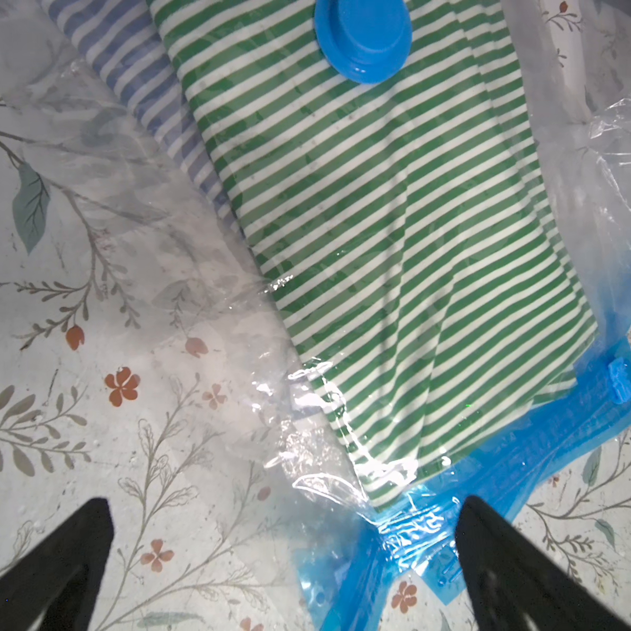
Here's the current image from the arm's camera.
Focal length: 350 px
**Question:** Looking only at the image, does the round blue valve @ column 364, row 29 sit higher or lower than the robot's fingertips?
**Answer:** higher

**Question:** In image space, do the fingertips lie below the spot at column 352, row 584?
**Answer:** no

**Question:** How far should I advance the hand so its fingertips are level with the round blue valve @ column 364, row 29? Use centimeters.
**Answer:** 15.2 centimeters

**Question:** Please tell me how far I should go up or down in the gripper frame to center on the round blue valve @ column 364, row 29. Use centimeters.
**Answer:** 12.7 centimeters up

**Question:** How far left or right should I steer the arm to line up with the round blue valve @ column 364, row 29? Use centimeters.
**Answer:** 4.1 centimeters to the right

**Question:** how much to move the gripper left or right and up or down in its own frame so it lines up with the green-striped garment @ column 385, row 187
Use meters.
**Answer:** 0.056 meters to the right / 0.059 meters up

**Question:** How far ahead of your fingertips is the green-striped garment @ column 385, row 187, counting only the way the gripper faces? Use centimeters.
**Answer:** 13.6 centimeters

